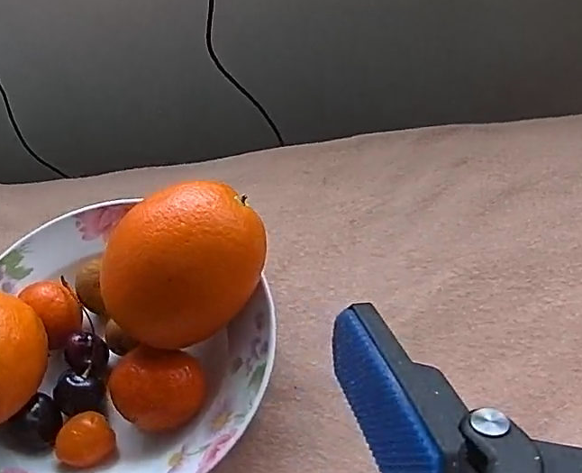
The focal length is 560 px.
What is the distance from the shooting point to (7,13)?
1.316ft

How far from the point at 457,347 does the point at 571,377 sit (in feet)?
0.191

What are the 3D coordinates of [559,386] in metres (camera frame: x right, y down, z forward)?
(0.124, 0.069, 0.223)

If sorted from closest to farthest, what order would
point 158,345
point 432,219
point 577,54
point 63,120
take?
point 158,345 → point 432,219 → point 577,54 → point 63,120

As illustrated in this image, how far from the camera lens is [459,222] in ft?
0.947

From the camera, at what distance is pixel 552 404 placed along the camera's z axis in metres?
0.219

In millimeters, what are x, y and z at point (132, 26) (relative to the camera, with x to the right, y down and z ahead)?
(-125, -171, 415)

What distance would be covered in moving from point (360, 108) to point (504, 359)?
296 mm

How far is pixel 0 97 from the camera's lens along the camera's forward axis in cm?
47.2

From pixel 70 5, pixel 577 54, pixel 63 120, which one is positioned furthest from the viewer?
pixel 63 120

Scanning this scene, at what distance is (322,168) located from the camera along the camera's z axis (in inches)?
13.01

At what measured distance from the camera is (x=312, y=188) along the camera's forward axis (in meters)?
0.322

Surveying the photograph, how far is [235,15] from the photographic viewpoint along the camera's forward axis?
0.410 m

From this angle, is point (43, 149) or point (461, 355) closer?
point (461, 355)

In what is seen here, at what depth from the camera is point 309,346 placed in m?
0.261

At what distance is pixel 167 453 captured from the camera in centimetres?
22.0

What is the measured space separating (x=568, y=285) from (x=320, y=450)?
141 millimetres

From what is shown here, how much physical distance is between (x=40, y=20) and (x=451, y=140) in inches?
13.41

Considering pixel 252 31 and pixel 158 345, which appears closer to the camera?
pixel 158 345

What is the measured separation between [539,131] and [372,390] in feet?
0.882

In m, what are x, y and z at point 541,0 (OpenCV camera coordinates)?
(0.217, -0.181, 0.398)

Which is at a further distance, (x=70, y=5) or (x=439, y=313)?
(x=70, y=5)

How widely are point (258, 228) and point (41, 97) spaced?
34.9cm
